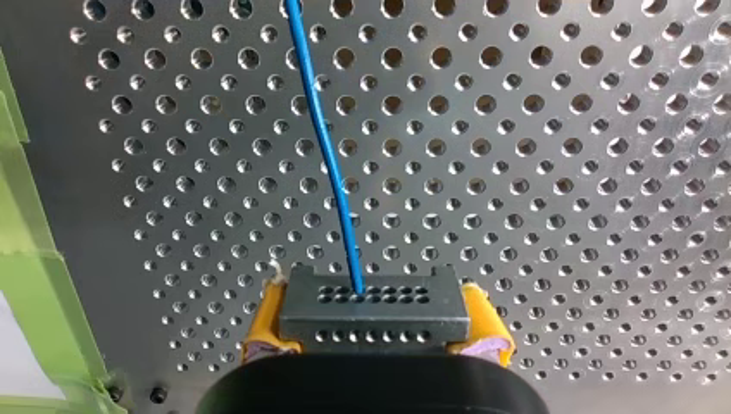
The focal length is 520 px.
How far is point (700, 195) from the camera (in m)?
0.24
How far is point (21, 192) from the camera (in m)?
0.26
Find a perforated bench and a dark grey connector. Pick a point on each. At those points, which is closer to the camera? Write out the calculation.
Perforated bench: at (559, 156), depth ~ 23.5 cm
Dark grey connector: at (374, 302), depth ~ 11.6 cm
Comparison: 11.6 < 23.5
Closer to the camera: dark grey connector
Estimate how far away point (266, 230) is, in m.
0.27
